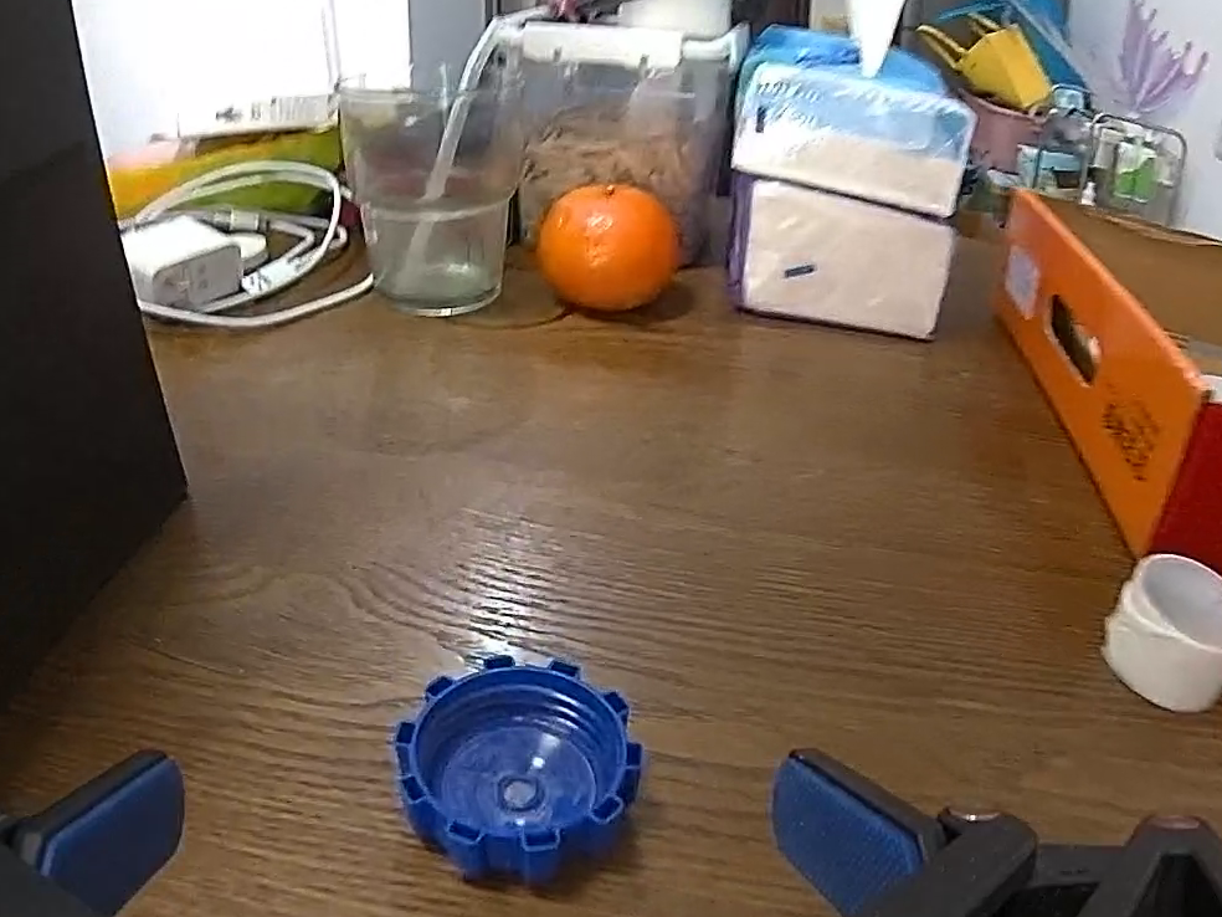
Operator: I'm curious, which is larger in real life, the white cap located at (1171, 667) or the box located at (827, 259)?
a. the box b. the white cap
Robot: a.
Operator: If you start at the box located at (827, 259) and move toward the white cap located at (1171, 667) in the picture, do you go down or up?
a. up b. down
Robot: b.
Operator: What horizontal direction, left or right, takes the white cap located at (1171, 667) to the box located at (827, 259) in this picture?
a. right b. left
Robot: b.
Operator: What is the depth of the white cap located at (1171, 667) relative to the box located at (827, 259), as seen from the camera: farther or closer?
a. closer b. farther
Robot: a.
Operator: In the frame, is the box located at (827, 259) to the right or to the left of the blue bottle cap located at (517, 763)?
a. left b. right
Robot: b.
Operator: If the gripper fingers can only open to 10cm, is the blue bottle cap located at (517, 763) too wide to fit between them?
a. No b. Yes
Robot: a.
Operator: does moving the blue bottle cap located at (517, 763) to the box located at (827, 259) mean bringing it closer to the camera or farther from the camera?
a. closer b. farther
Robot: b.
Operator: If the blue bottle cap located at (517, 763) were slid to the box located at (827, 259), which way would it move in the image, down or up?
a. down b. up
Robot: b.
